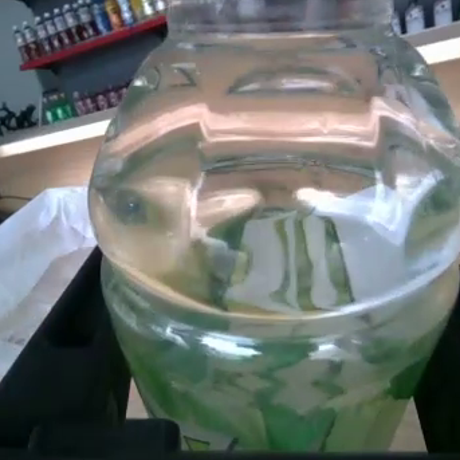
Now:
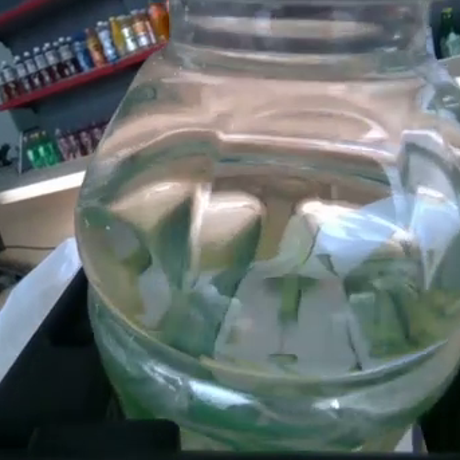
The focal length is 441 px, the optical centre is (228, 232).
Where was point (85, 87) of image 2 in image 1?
[102, 51]
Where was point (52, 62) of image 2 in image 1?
[72, 24]
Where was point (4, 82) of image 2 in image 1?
[25, 43]
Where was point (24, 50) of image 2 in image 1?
[45, 11]
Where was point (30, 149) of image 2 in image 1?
[49, 110]
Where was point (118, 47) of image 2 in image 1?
[135, 11]
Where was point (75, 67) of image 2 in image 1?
[93, 30]
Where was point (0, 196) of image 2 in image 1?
[0, 149]
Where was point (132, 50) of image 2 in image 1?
[148, 14]
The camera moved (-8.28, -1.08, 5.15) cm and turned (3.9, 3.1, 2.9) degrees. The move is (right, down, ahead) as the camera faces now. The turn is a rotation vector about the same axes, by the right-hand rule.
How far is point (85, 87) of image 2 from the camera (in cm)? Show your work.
Match in image 1: (102, 51)
Lens distortion: small
With the camera's turn undone = (102, 51) rotated by (-3.9, -3.1, -2.9) degrees = (71, 89)
Disparity in x = 71 - 85 = -14 px
Pixels from centre = 71 - 228 = -157 px
Depth = (focal length * move right - pixels from centre * move ahead) / disparity = (441 * (-8.28) - (-157) * 5.15) / (-14) = (-3651.48 - (-808.55)) / (-14) = -2842.93 / (-14) = 203.1 cm
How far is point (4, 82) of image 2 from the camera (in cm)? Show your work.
Match in image 1: (25, 43)
Lens distortion: small
With the camera's turn undone = (25, 43) rotated by (-3.9, -3.1, -2.9) degrees = (-8, 84)
Disparity in x = -8 - 4 = -12 px
Pixels from centre = -8 - 228 = -236 px
Depth = (focal length * move right - pixels from centre * move ahead) / disparity = (441 * (-8.28) - (-236) * 5.15) / (-12) = (-3651.48 - (-1215.4)) / (-12) = -2436.08 / (-12) = 203.0 cm
